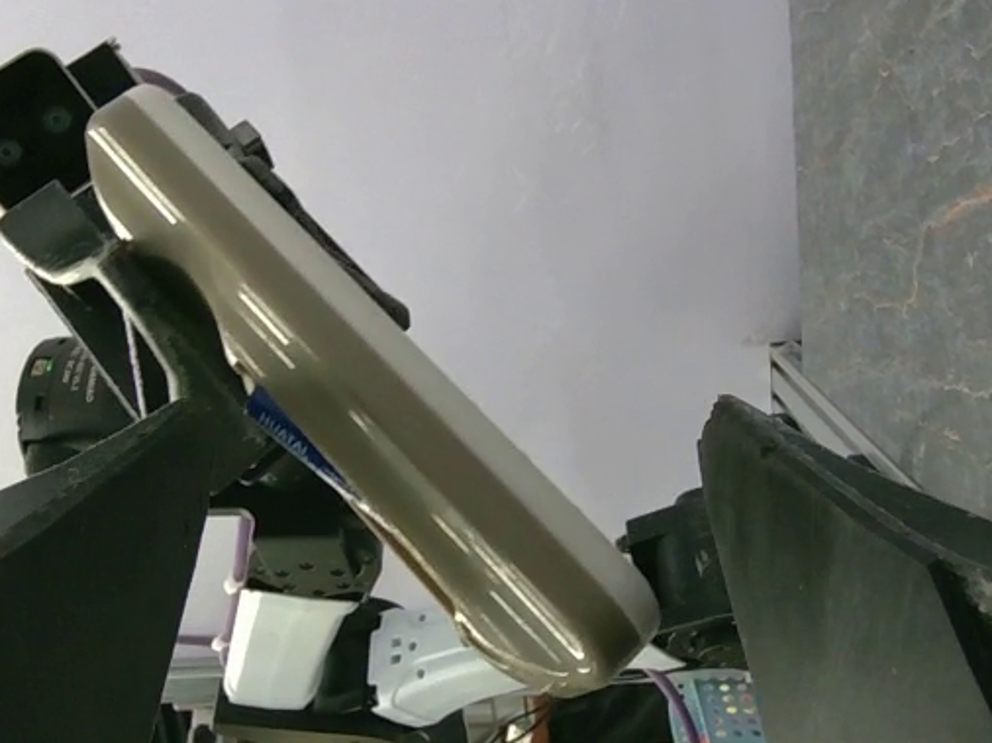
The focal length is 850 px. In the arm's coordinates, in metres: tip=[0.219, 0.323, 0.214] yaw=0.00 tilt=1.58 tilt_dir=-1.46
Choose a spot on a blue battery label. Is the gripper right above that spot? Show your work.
Blue battery label: at (283, 426)
Going straight down, the gripper lands: right of the image
Gap right in the image ≈ -0.009 m
Gap up in the image ≈ 0.005 m
Image right, in the arm's axes = (cos(yaw), sin(yaw)) = (cos(0.00), sin(0.00)) = (1.000, 0.000)
Image up, in the arm's axes = (-sin(yaw), cos(yaw)) = (0.000, 1.000)
Move = gap right × image right + gap up × image up = -0.009 × (1.000, 0.000) + 0.005 × (0.000, 1.000) = (-0.009, 0.005) m
New position = tip + move = (0.219, 0.323) + (-0.009, 0.005) = (0.210, 0.328) m
Distance to move = √((-0.009)² + 0.005²) = 0.010 m
Lined up (within 0.02 m)? 0.010 < 0.02, so yes
